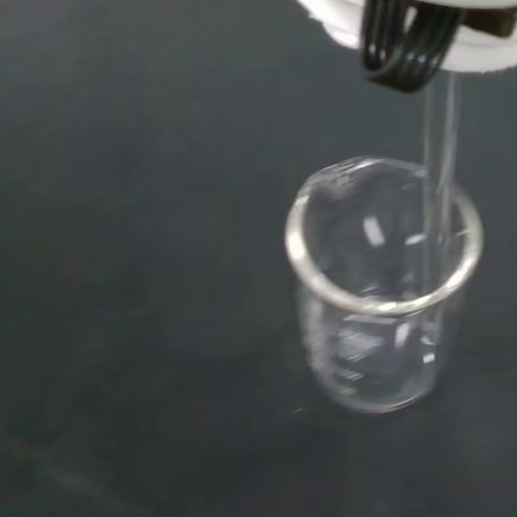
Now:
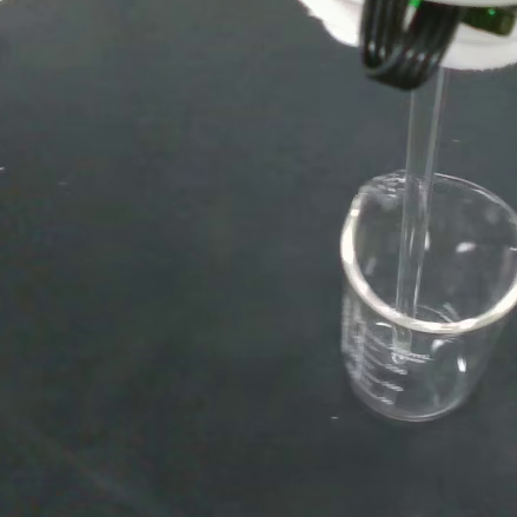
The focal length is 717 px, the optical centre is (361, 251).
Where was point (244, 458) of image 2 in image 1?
[206, 454]
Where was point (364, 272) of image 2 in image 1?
[317, 262]
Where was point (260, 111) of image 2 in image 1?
[227, 111]
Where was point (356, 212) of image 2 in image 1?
[303, 202]
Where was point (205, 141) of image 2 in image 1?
[171, 142]
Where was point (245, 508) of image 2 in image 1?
[207, 504]
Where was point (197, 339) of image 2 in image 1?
[160, 338]
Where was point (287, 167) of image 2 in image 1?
[254, 166]
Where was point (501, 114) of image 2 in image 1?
[468, 108]
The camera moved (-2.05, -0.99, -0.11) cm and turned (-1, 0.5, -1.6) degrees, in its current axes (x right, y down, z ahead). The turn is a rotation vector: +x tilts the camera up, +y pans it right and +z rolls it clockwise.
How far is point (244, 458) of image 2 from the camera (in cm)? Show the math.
Match in image 1: (206, 454)
Lens distortion: small
Without the rotation = (206, 454) rotated by (1, -0.5, 1.6) degrees = (195, 436)
Shift in x = 195 − 244 = -49 px
Pixels from centre = 195 − 361 = -166 px
Depth = (focal length × move right − pixels from centre × move ahead) / shift = (717 × (-2.05) − (-166) × (-0.11)) / (-49) = (-1469.85 − 18.26) / (-49) = -1488.11 / (-49) = 30.4 cm
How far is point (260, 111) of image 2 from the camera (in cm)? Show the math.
Match in image 1: (227, 111)
Lens distortion: small
Without the rotation = (227, 111) rotated by (1, -0.5, 1.6) degrees = (224, 94)
Shift in x = 224 − 260 = -36 px
Pixels from centre = 224 − 361 = -137 px
Depth = (focal length × move right − pixels from centre × move ahead) / shift = (717 × (-2.05) − (-137) × (-0.11)) / (-36) = (-1469.85 − 15.07) / (-36) = -1484.92 / (-36) = 41.2 cm
